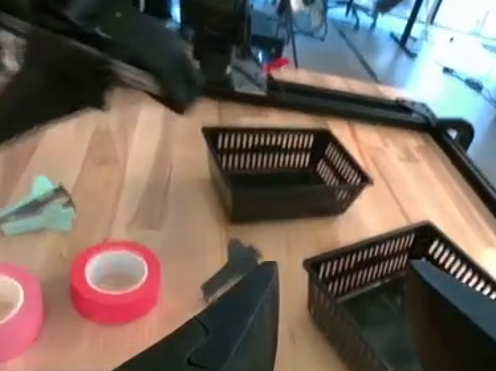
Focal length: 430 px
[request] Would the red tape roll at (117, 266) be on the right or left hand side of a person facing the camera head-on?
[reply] right
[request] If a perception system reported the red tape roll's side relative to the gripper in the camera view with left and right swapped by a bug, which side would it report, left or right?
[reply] right
